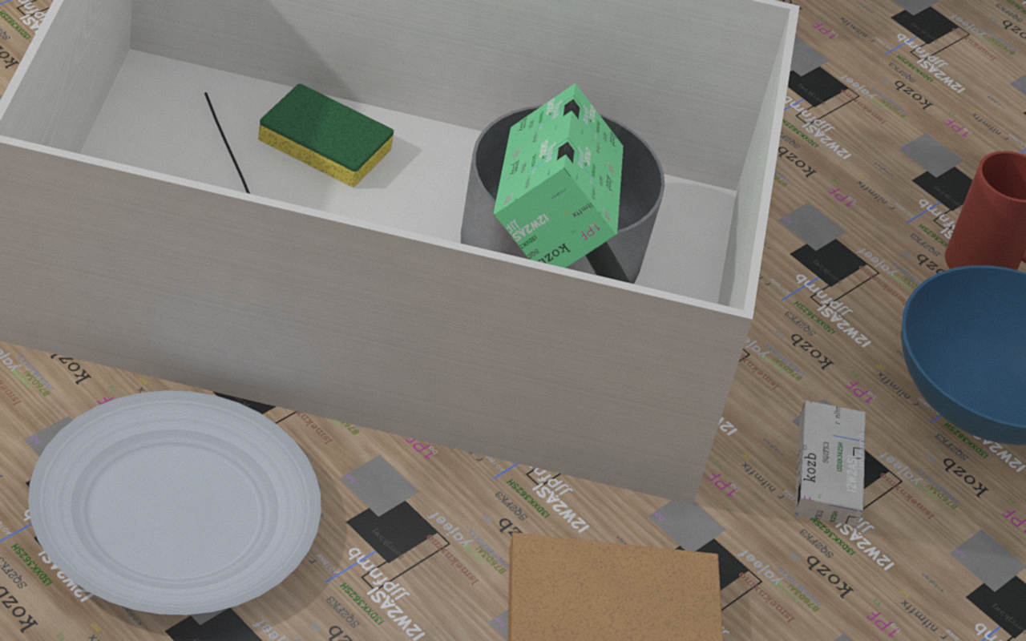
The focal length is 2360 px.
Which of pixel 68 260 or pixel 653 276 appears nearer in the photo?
pixel 68 260

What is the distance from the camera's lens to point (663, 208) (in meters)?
2.18

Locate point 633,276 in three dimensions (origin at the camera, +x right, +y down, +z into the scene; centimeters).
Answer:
(10.6, -3.9, 208.3)

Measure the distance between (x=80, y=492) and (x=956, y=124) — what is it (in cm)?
97.7

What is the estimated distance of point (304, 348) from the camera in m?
1.89

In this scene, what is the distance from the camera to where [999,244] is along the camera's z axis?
213.3cm

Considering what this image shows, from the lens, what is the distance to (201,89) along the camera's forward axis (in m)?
2.19

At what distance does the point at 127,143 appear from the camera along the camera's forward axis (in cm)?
212.9

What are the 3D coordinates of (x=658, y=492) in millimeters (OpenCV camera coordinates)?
(119, 141, 1930)

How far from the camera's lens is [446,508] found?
189.1 cm

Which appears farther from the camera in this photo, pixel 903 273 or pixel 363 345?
pixel 903 273

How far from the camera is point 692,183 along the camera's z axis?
7.241 ft

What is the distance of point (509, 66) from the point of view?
7.068 ft

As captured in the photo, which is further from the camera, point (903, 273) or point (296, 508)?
point (903, 273)

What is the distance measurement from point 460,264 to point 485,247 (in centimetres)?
25.6

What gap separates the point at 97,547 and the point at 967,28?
3.691 feet

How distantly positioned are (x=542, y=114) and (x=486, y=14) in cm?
13.0
